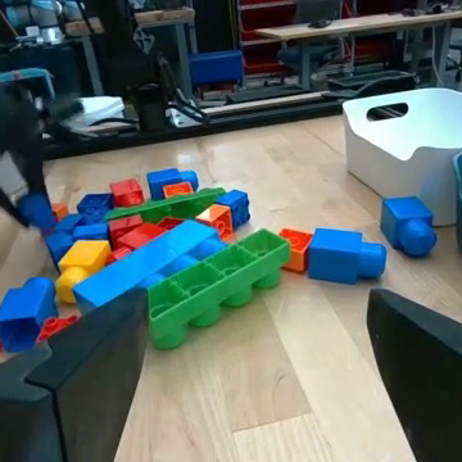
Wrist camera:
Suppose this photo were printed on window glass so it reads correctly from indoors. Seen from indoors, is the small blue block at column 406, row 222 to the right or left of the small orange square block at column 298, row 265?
right
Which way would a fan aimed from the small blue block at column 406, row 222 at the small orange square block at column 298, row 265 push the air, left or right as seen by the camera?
left
